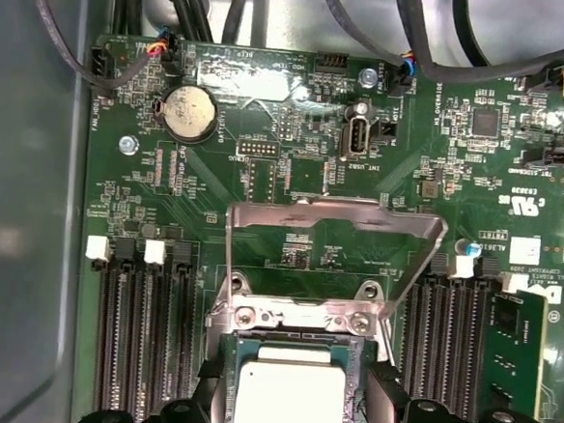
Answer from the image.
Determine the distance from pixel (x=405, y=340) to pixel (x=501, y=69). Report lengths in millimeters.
117mm
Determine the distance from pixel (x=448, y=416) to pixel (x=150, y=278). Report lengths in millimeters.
110mm
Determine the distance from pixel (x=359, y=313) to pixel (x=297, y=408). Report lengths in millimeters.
44mm
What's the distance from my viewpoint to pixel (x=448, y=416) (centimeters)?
9.9cm
